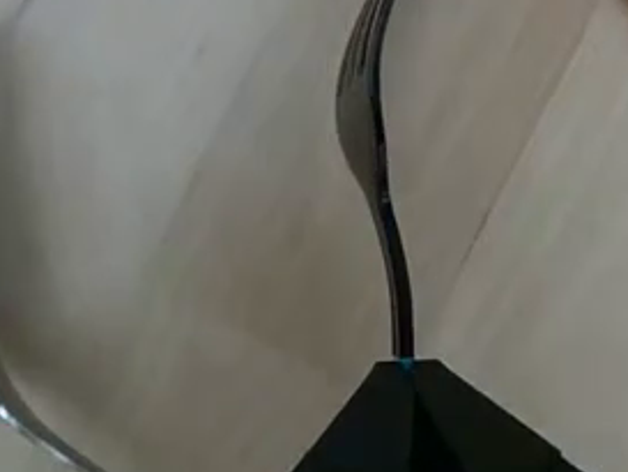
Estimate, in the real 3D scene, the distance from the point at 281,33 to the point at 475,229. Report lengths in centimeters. Somewhere around 4 cm.
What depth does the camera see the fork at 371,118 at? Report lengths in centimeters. Maybe 12 cm.
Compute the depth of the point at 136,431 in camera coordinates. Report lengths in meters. It's roughly 0.12 m from the lens.
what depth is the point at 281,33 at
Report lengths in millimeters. Somewhere near 122 mm.
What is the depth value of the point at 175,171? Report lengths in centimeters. The camera is 12 cm from the point at 175,171.
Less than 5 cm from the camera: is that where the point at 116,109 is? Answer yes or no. no
